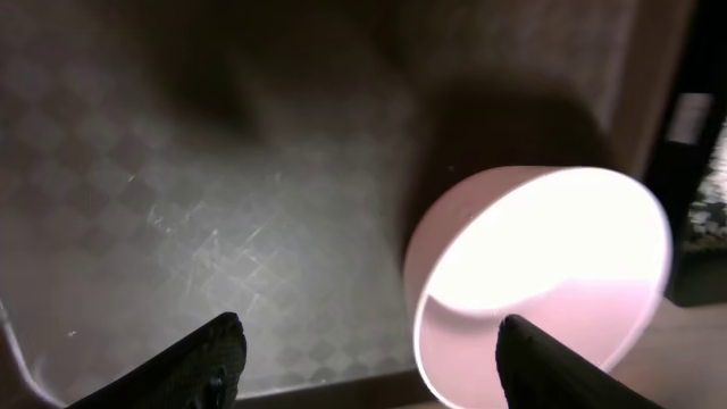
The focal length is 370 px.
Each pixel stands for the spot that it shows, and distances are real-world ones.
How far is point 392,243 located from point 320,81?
81 mm

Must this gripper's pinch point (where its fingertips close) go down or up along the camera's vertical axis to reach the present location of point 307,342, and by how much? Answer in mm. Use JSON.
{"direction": "down", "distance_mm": 36}

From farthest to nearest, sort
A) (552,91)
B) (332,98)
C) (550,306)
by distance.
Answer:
(550,306)
(552,91)
(332,98)

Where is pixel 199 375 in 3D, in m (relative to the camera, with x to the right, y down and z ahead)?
(-0.033, 0.034, 0.073)

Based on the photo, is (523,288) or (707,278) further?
(707,278)

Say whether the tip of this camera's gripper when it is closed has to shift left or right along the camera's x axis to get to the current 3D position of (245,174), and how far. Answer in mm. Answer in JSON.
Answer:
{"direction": "left", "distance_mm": 48}

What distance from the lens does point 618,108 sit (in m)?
0.182

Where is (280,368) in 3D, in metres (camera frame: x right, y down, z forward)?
(-0.044, 0.084, 0.189)

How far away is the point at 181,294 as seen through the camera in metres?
0.162

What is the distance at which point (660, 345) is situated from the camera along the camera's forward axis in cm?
27.2

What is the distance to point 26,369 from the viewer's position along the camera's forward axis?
156 mm

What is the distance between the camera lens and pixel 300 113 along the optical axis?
14.7 centimetres

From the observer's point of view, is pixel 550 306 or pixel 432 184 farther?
pixel 550 306

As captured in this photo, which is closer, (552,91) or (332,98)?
(332,98)

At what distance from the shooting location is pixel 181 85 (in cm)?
13.3

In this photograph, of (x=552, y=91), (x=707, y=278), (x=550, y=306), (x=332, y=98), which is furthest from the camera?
(x=707, y=278)

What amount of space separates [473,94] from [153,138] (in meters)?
0.131

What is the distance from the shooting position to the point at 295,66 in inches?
5.53

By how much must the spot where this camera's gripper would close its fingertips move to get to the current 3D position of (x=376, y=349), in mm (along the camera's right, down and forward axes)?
(7, 45, 105)

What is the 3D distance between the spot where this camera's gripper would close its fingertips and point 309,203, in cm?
7.8

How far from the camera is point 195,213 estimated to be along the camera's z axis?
0.496 ft

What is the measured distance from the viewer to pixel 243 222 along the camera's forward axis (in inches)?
6.19

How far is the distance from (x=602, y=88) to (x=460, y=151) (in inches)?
3.05

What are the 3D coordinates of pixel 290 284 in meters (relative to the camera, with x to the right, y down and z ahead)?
(-0.036, 0.037, 0.173)

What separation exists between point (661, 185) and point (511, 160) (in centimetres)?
8.4

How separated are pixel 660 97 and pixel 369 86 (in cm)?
15.0
